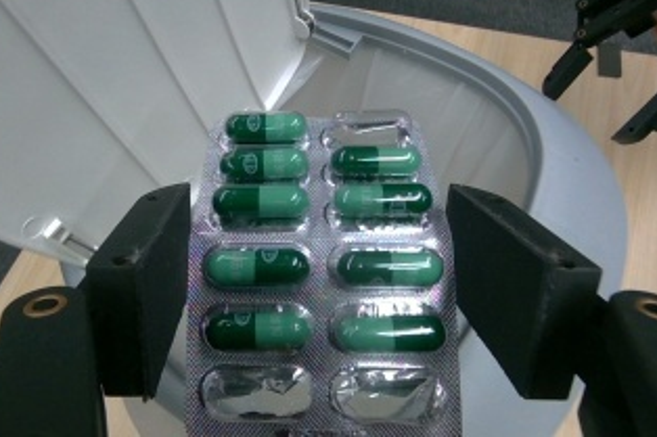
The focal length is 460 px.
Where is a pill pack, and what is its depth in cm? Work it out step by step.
Location: (323, 331)
Edges: (189, 273), (452, 273)
Span in pixels = 452 - 189 = 263 px
Physical span ≈ 5.0 cm
Distance = focal length × physical span / span in pixels = 460 × 5.0 / 263 = 8.7 cm
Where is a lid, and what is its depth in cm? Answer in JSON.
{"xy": [49, 57], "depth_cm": 13.3}
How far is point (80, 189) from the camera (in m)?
0.16
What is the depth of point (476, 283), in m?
0.09
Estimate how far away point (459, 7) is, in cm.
144.9
